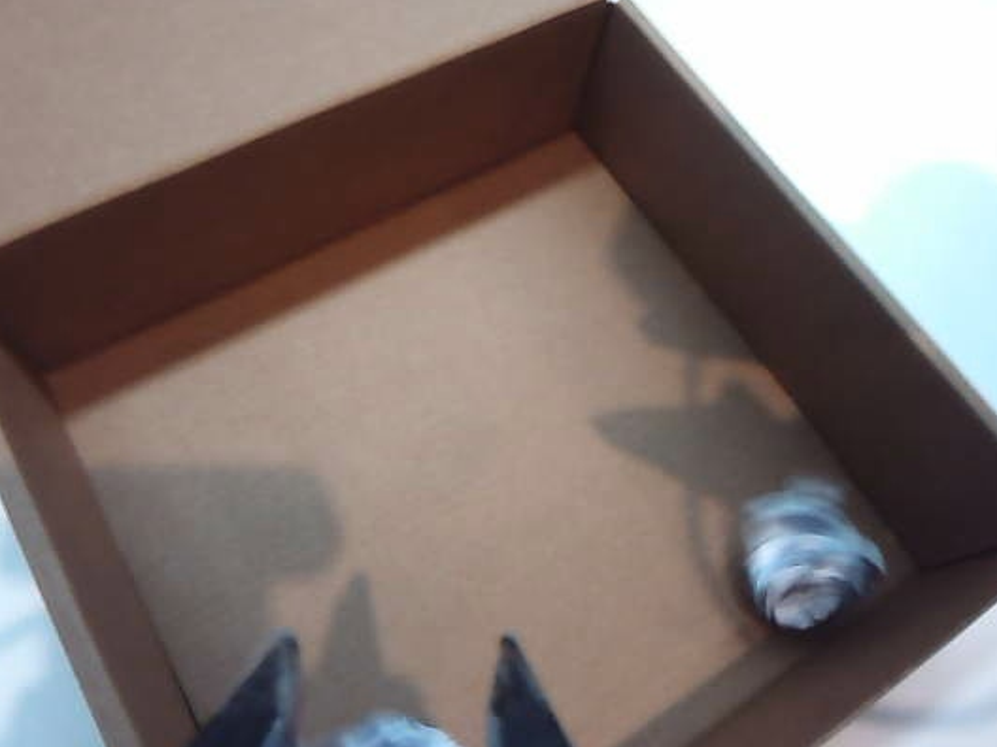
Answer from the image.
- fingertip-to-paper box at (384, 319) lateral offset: left: 2.4 cm
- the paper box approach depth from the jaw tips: 17.5 cm
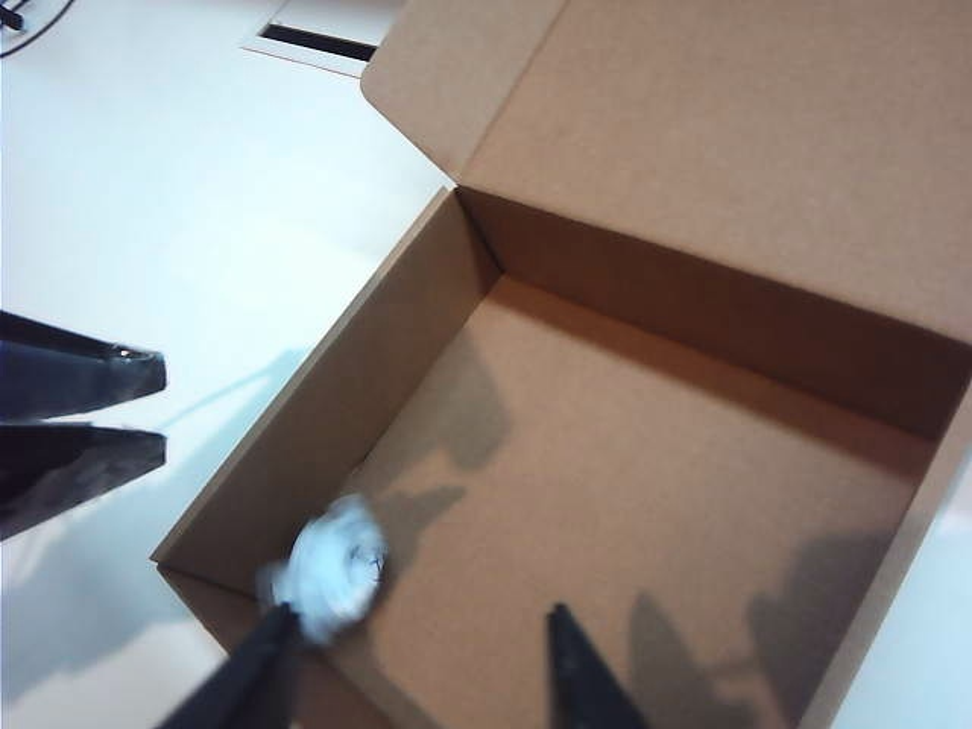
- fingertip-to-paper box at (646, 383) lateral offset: right: 6.7 cm
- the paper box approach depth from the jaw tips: 17.4 cm
